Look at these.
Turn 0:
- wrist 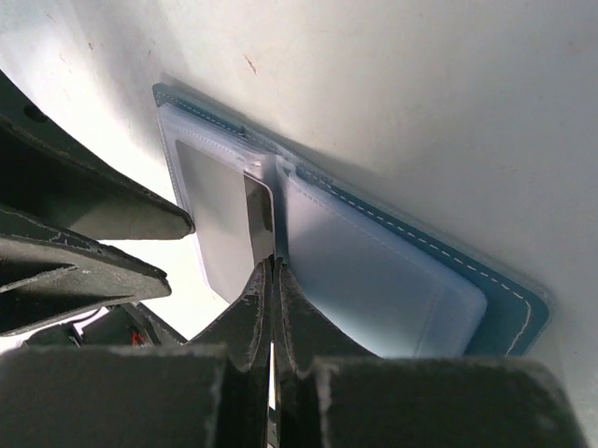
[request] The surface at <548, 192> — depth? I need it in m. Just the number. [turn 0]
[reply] 0.076
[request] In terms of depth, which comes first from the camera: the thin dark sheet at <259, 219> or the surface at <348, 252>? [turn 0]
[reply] surface at <348, 252>
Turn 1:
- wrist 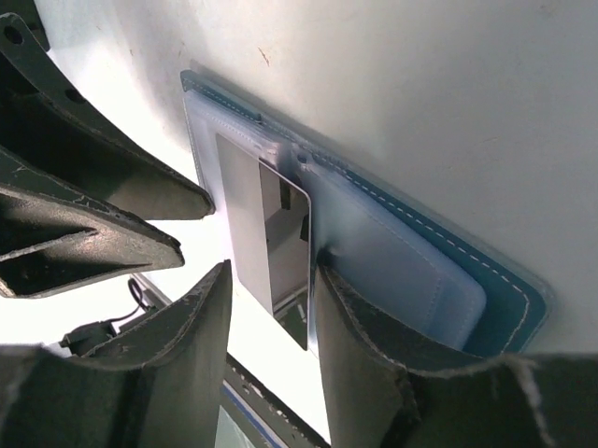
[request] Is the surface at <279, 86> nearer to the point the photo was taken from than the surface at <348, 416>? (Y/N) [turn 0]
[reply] N.
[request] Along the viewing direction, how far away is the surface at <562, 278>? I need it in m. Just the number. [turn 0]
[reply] 0.081
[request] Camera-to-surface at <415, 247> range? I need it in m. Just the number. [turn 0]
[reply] 0.104
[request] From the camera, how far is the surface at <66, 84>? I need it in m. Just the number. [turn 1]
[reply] 0.178
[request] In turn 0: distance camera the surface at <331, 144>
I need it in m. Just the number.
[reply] 0.111
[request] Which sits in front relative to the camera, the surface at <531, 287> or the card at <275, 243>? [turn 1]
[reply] surface at <531, 287>
